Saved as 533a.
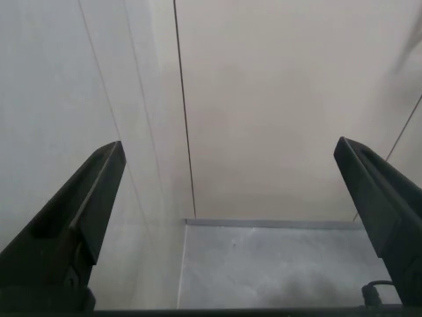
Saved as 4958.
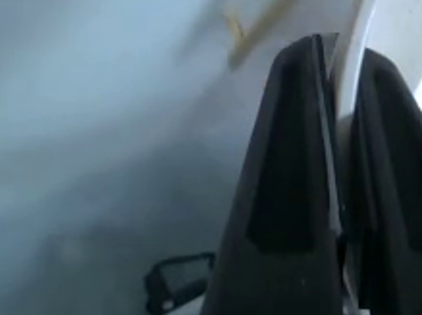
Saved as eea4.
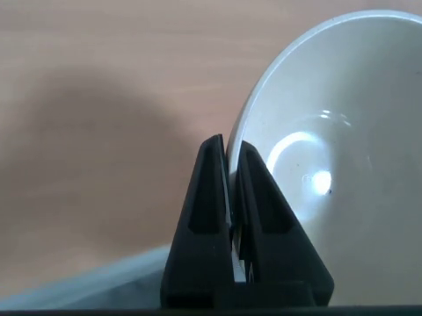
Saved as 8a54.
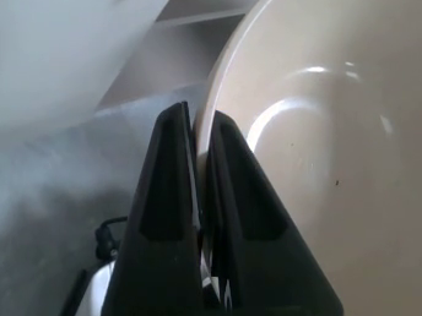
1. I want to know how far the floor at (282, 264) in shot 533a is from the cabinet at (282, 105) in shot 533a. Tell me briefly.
Looks like 18.2 inches.
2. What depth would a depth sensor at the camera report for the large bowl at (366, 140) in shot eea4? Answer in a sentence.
The camera is 6.7 inches from the large bowl at (366, 140) in shot eea4.
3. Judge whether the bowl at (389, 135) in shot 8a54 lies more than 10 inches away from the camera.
no
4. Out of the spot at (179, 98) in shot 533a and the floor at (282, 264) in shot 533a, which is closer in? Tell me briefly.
The spot at (179, 98) in shot 533a, it seems.
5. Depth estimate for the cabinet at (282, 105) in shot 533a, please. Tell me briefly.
Somewhere near 19.1 inches.
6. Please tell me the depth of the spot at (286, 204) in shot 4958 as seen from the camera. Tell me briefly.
3.2 inches or so.
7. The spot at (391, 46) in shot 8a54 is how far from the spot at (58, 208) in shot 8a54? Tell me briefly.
Somewhere around 27.9 inches.
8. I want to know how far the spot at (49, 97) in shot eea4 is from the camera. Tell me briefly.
8.9 inches, roughly.
